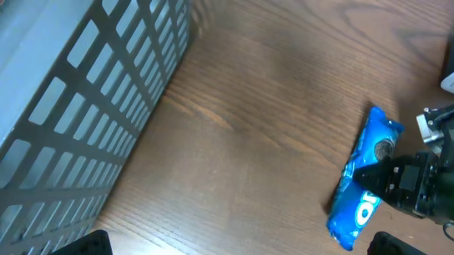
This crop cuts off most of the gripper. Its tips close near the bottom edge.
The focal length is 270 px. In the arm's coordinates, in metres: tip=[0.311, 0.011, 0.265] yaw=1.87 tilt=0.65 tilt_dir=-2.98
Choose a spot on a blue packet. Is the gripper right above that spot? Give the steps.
Blue packet: at (355, 204)
Going straight down, the gripper lands at: (216, 214)
Offset right in the image ≈ 0.176 m
Offset up in the image ≈ 0.014 m
Image right, in the arm's axes = (cos(yaw), sin(yaw)) = (cos(1.87), sin(1.87)) = (-0.295, 0.956)
Image up, in the arm's axes = (-sin(yaw), cos(yaw)) = (-0.956, -0.295)
Move = offset right · image right + offset up · image up = 0.176 · (-0.295, 0.956) + 0.014 · (-0.956, -0.295) = (-0.065, 0.164) m
Target = tip + move = (0.311, 0.011) + (-0.065, 0.164) = (0.246, 0.175) m
Distance to move = √((-0.065)² + 0.164²) = 0.176 m
Lined up (within 0.02 m)? 0.176 ≥ 0.02, so no
